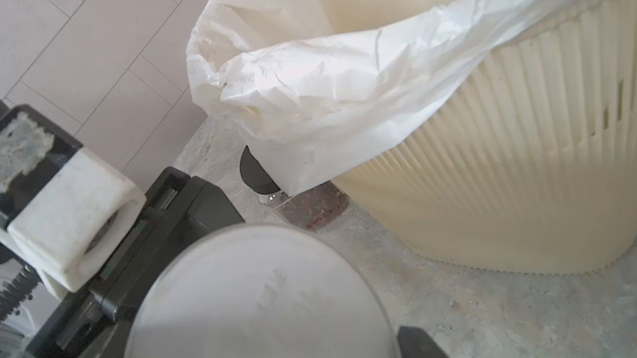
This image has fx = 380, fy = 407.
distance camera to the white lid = 82 millimeters
